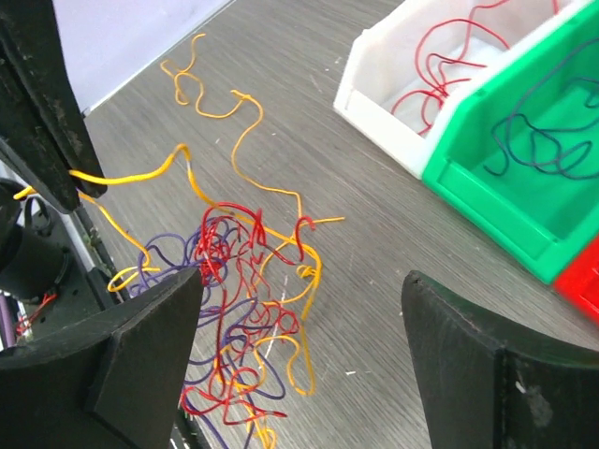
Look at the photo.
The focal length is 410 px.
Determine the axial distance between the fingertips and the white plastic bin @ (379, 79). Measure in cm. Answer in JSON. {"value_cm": 27.4}
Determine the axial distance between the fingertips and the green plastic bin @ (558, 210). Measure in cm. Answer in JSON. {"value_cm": 12.3}
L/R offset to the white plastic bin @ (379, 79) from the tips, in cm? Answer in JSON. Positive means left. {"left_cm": -7.3}
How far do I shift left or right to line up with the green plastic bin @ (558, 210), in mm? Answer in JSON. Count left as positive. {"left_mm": -194}
